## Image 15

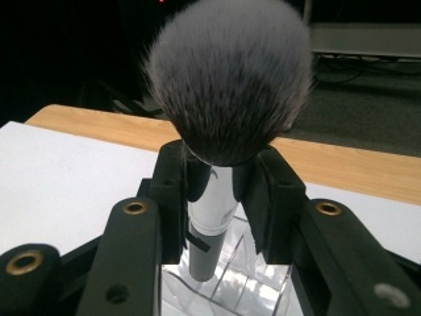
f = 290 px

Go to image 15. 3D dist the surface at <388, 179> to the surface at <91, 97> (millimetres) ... 1519
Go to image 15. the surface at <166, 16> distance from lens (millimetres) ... 1465
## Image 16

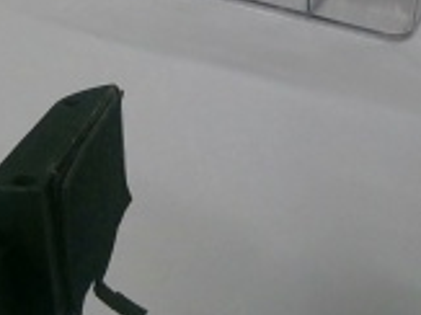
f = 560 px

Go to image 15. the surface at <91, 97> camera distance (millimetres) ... 1551
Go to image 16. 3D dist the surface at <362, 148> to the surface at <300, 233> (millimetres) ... 39
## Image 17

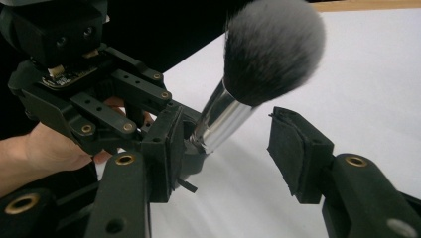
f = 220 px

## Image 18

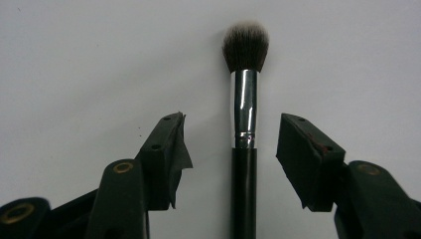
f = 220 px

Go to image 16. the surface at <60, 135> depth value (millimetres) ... 83
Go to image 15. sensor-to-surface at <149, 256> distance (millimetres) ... 55
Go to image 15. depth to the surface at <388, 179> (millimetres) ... 377
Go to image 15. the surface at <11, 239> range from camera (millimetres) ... 365
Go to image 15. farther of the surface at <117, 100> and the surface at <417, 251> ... surface at <117, 100>
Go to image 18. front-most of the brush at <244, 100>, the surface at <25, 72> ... brush at <244, 100>
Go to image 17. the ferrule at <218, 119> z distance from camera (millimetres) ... 103
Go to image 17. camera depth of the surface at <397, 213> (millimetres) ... 49
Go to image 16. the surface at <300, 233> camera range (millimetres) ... 169
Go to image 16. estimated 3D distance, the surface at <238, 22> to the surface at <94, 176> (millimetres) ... 166
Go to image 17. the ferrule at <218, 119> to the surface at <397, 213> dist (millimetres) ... 70
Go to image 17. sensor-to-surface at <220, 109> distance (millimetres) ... 98
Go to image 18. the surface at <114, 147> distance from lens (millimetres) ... 159
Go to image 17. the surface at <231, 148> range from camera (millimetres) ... 246
